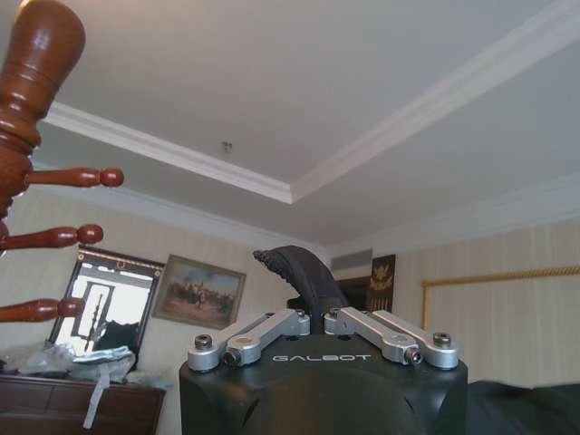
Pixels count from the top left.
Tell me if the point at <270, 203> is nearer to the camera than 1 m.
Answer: No
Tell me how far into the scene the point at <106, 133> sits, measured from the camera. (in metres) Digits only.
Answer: 2.50
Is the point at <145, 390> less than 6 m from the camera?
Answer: Yes
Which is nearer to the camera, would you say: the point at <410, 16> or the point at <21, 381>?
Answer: point at <410, 16>
